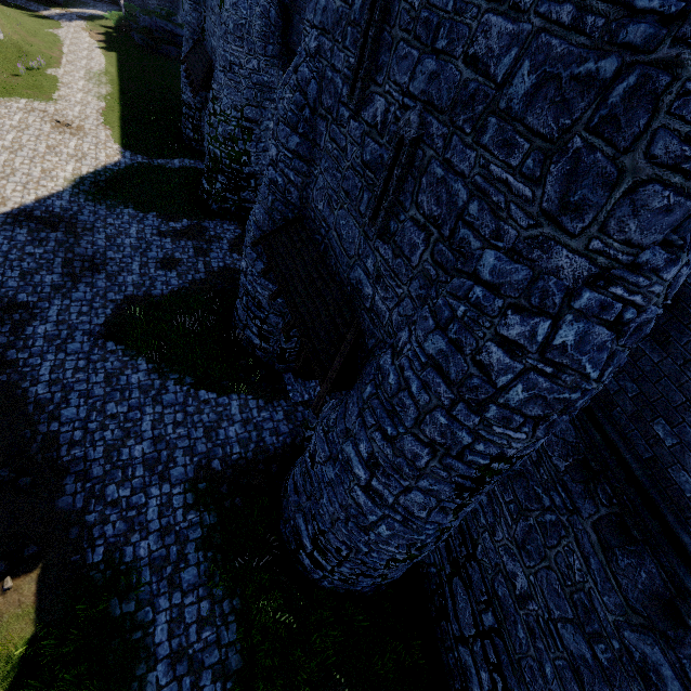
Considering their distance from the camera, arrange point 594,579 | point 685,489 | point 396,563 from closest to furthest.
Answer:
point 685,489, point 594,579, point 396,563

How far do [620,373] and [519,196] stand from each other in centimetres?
316

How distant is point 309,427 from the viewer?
11280 mm

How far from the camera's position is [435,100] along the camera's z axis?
5.11 m

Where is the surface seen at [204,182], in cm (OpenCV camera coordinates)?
(-837, -966, 2057)

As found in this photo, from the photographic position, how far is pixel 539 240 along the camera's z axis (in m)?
3.97

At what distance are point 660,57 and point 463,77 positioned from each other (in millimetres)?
2368

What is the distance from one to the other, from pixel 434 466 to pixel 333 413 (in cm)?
315

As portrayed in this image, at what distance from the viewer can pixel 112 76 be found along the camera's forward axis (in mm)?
29383

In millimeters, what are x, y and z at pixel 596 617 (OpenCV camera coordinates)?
(4104, 4458, 5663)

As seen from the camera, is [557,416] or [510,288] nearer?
[510,288]

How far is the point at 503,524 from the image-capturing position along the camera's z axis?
774cm

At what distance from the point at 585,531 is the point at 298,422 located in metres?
8.97

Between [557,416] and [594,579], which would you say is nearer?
[557,416]

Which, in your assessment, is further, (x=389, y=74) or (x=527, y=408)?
(x=389, y=74)

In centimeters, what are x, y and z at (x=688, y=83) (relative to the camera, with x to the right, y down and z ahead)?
(273, -208, 276)

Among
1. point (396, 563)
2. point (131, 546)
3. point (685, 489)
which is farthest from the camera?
point (131, 546)

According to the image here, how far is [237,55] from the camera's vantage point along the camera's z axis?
16.0 meters

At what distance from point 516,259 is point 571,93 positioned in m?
1.68

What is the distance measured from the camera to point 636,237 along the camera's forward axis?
3.36 metres

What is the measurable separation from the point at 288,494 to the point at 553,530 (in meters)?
6.94

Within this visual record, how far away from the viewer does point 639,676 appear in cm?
502

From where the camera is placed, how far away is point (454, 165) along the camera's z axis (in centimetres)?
494
